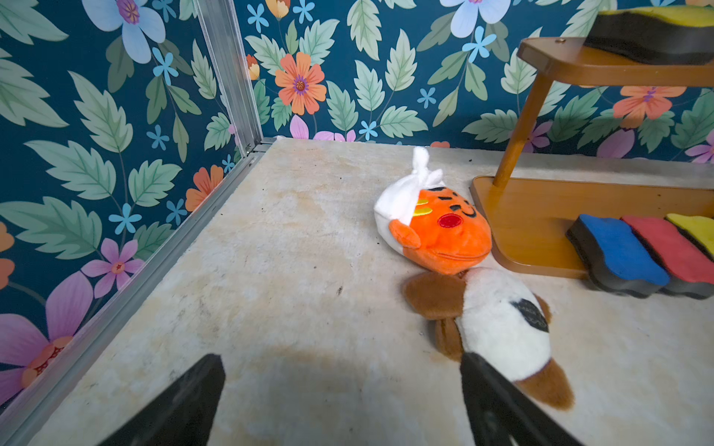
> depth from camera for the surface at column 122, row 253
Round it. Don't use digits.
twenty-nine centimetres
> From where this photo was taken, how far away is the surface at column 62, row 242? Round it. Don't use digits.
twenty-four centimetres
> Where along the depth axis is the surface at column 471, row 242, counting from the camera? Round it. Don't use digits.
nineteen centimetres
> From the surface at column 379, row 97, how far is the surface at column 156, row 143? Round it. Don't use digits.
thirty-two centimetres
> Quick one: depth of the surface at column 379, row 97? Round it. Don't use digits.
thirty-nine centimetres
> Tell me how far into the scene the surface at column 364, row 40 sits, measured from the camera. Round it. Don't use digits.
thirty-five centimetres
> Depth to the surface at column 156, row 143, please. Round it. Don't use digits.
thirty-three centimetres
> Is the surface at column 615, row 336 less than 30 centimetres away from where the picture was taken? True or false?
true
